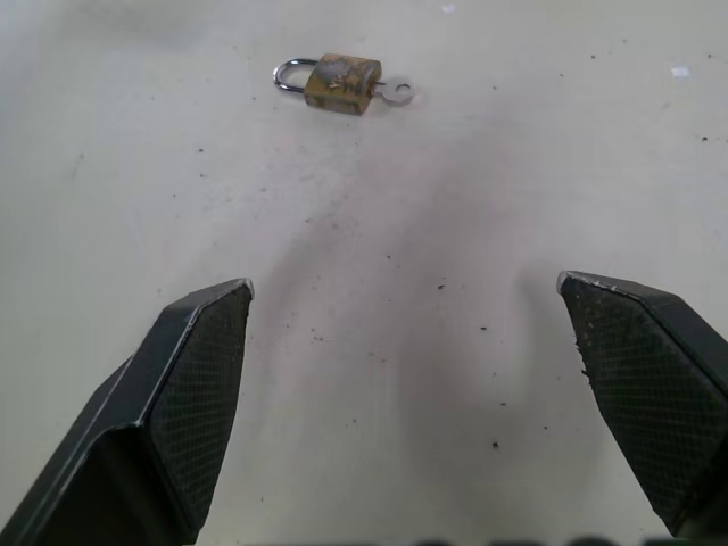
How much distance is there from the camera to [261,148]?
157 millimetres

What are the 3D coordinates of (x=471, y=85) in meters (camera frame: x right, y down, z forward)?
(0.040, -0.066, 0.157)

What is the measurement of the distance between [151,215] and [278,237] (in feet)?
0.15

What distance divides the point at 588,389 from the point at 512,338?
21mm

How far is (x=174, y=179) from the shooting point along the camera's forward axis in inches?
6.13

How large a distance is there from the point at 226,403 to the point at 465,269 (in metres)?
0.07

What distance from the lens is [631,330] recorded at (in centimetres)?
7.5

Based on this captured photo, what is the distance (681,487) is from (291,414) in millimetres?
80

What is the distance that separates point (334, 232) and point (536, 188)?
0.06m

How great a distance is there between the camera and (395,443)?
0.348 feet

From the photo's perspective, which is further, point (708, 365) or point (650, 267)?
point (650, 267)

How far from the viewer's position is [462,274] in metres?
0.12

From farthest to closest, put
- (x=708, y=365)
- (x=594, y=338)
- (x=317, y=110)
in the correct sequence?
(x=317, y=110) → (x=594, y=338) → (x=708, y=365)

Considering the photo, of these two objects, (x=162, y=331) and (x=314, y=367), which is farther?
(x=314, y=367)

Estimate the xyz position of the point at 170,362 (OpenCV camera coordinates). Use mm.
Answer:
(-27, 13, 63)

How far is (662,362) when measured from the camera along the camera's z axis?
67mm

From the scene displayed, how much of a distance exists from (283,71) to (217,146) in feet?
0.13

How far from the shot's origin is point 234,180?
0.499 ft

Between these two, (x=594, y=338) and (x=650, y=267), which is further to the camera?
(x=650, y=267)

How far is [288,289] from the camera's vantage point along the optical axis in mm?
130

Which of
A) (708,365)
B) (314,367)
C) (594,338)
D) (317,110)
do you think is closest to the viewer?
(708,365)

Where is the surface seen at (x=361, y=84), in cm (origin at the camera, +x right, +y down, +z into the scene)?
(0.1, -6.4, 15.3)

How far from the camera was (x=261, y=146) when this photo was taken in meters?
0.16
